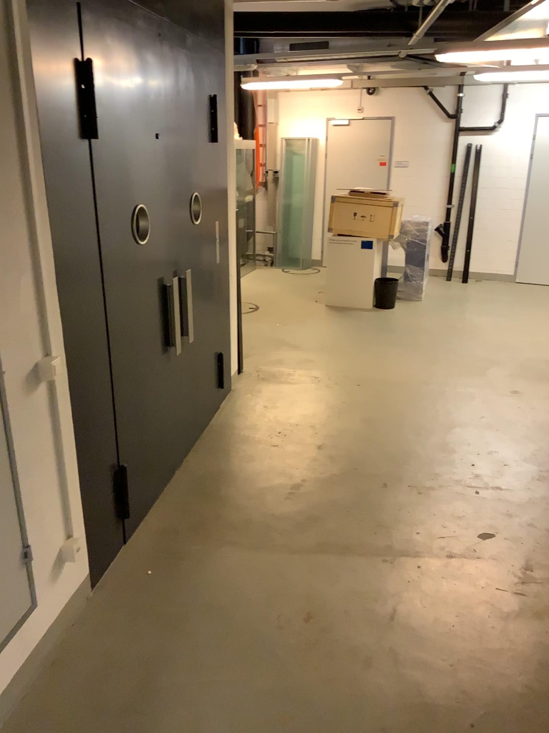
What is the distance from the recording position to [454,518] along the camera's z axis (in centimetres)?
331

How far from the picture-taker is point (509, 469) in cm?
382

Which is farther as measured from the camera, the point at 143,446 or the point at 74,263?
the point at 143,446

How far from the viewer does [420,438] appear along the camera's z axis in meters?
4.25

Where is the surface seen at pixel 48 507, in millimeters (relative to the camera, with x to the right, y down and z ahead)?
(-861, 568, 2338)

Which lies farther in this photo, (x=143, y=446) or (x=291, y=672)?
(x=143, y=446)

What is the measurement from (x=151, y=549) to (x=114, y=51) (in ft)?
7.52

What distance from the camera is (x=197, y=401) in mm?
4258

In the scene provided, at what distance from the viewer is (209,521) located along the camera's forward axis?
129 inches

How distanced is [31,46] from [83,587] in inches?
84.1

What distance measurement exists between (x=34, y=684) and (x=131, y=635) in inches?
15.5

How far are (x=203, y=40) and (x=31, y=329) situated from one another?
2.56m

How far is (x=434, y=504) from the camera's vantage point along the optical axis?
11.3 feet

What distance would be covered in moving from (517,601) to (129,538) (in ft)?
6.15

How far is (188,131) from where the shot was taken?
3.71 metres

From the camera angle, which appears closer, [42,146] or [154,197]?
[42,146]

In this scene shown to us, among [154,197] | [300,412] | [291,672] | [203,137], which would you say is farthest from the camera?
[300,412]

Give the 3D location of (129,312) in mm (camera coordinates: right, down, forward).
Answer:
(-707, -226, 2982)

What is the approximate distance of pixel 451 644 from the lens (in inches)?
97.2

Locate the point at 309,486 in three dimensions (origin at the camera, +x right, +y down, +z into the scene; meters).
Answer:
(0.21, 0.76, 3.63)

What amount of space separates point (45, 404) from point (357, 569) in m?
1.63

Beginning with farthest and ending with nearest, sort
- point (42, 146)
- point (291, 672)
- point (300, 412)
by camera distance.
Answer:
point (300, 412), point (291, 672), point (42, 146)

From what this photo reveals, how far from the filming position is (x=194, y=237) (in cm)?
394
